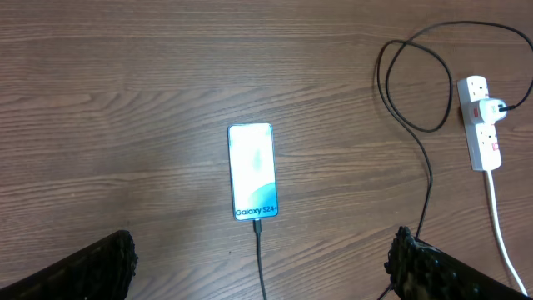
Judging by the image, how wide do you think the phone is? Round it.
7 centimeters.
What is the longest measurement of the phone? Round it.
16 centimeters.
